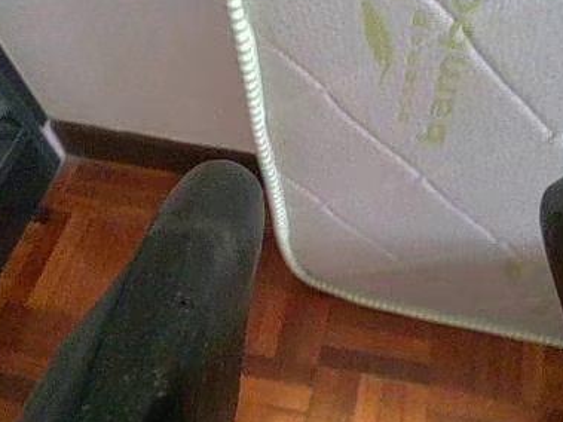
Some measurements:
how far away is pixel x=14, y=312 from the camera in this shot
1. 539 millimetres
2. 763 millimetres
2
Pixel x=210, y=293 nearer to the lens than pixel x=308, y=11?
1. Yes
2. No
1
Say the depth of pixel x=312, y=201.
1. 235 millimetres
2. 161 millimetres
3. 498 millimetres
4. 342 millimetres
3
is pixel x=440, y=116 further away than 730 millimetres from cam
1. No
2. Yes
1
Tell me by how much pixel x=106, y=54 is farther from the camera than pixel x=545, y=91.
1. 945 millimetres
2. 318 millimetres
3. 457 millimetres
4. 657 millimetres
2
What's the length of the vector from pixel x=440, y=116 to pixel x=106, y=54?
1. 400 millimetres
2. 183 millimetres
1
